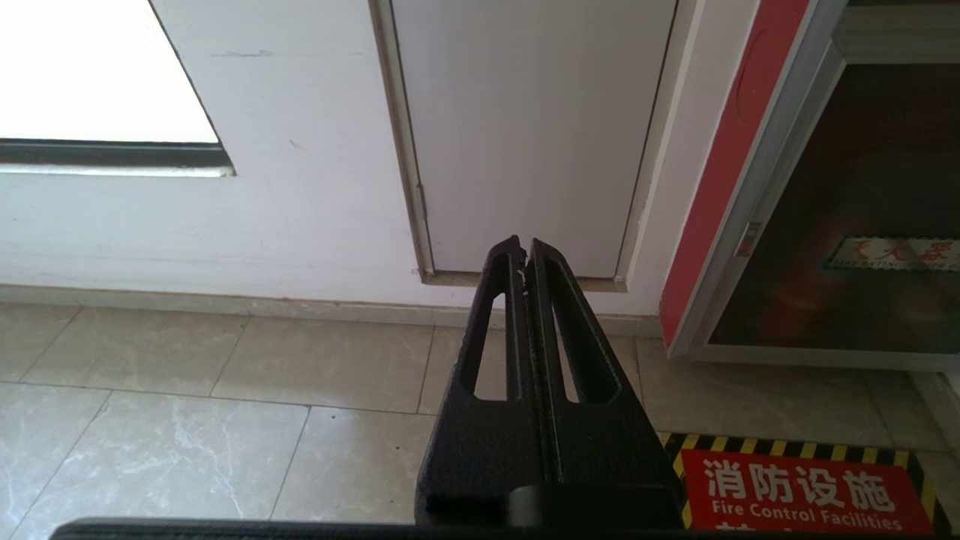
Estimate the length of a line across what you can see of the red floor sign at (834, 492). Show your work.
Physical span ≈ 50.2 cm
Edges: (687, 489), (916, 495)
Apparent span = √((916 − 687)² + (495 − 489)²) = 229 px
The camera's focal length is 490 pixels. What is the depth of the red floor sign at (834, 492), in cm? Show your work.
Depth = focal length × physical span / apparent span = 490 × 50.2 / 229 = 107.4 cm
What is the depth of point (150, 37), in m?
1.030
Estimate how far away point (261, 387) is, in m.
1.399
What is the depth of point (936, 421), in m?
1.242
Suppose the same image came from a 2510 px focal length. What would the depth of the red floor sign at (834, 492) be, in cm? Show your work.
Depth = focal length × physical span / apparent span = 2510 × 50.2 / 229 = 550.2 cm
